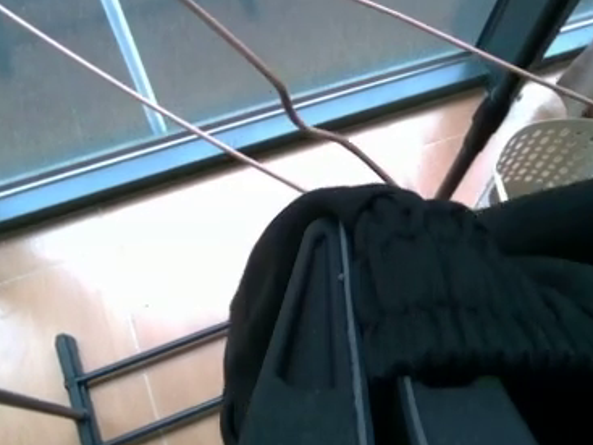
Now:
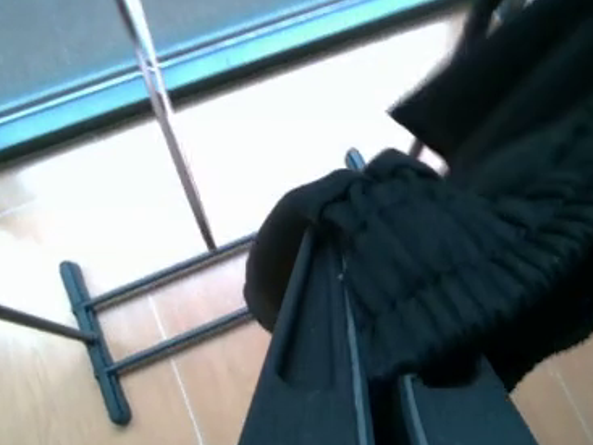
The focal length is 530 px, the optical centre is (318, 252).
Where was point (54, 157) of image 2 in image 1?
[58, 229]
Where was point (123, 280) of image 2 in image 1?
[119, 356]
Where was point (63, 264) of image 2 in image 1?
[59, 337]
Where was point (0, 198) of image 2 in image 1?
[2, 267]
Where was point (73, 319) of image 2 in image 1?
[65, 395]
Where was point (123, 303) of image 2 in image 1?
[117, 379]
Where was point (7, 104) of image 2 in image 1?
[16, 176]
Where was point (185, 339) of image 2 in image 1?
[177, 419]
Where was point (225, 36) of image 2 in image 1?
[232, 118]
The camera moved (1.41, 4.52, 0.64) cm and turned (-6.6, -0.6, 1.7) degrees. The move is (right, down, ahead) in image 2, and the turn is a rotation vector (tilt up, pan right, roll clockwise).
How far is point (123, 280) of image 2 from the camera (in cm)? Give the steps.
Same point in image 1: (119, 356)
Lens distortion: small
With the camera's turn undone = (119, 356) rotated by (6.6, 0.6, -1.7) degrees = (131, 299)
Parallax in y = 299 - 280 = 19 px
Pixels from centre = 299 - 252 = 47 px
Depth = (focal length * move down - pixels from centre * move ahead) / parallax = (530 * 4.52 - 47 * 0.64) / 19 = (2395.6 - 30.08) / 19 = 2365.52 / 19 = 124.5 cm
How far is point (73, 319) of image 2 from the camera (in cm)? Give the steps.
Same point in image 1: (65, 395)
Lens distortion: small
With the camera's turn undone = (65, 395) rotated by (6.6, 0.6, -1.7) degrees = (81, 338)
Parallax in y = 338 - 319 = 19 px
Pixels from centre = 338 - 252 = 86 px
Depth = (focal length * move down - pixels from centre * move ahead) / parallax = (530 * 4.52 - 86 * 0.64) / 19 = (2395.6 - 55.04) / 19 = 2340.56 / 19 = 123.2 cm
